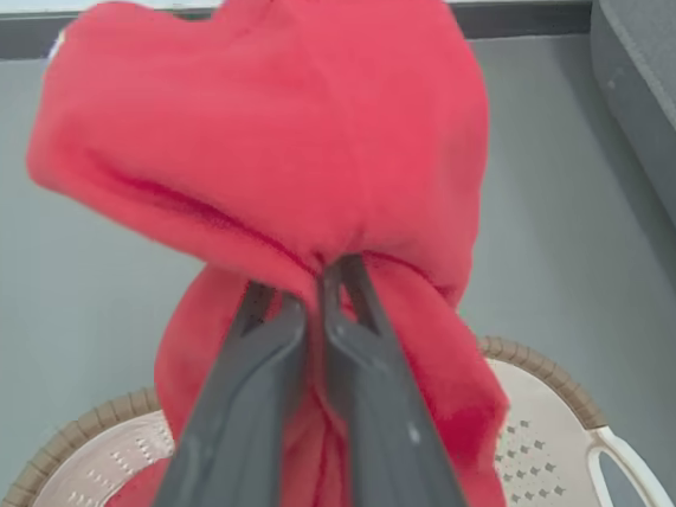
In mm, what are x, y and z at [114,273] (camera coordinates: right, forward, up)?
(-176, 443, -16)

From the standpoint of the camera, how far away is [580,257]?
0.551m

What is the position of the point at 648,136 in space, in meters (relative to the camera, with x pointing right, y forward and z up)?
(0.285, 0.532, 0.107)

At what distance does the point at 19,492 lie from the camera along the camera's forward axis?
0.787 ft

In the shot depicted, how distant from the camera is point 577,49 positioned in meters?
0.672

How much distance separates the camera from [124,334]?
1.398 feet

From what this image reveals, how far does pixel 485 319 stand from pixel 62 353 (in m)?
0.340

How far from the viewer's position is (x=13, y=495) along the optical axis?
239 millimetres

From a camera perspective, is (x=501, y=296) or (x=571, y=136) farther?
(x=571, y=136)

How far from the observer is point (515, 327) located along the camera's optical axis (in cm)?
50.3

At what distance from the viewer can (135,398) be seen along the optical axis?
10.50 inches

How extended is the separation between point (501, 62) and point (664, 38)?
0.179 m

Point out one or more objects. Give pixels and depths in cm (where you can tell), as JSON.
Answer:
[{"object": "basket", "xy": [555, 438], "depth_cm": 33.8}, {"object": "clothing", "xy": [282, 107]}]

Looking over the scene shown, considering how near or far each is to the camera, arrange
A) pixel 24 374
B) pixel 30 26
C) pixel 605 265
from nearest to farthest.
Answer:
pixel 24 374 < pixel 30 26 < pixel 605 265

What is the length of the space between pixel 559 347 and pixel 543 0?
0.376 metres

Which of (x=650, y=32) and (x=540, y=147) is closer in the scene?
(x=650, y=32)

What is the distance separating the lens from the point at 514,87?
628 mm

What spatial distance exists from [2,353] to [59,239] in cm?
9.7
